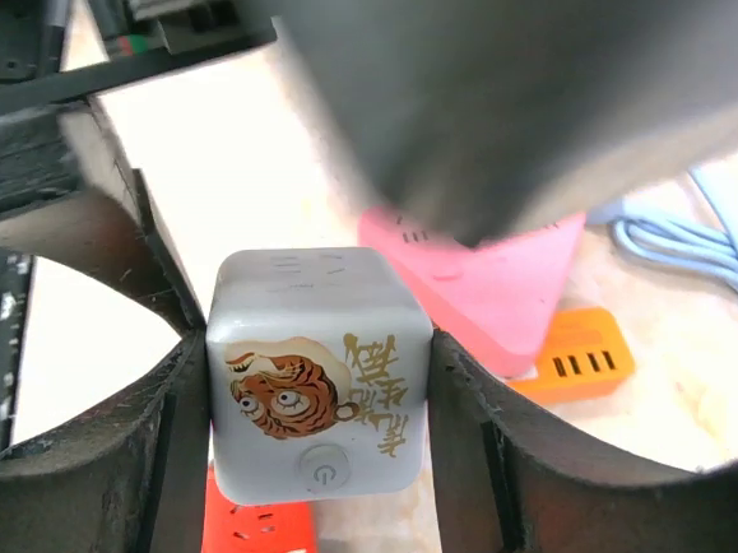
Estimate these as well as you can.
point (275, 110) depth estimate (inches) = 16
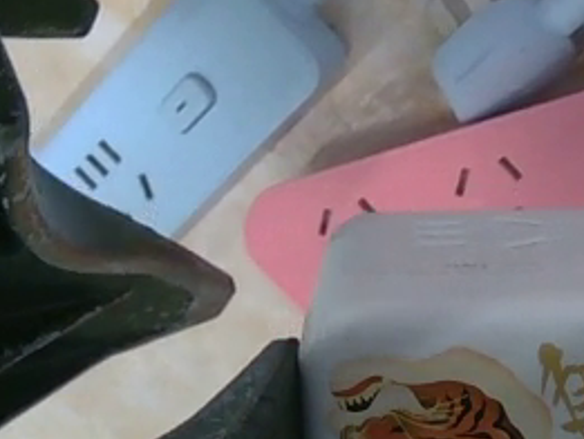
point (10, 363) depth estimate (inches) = 7
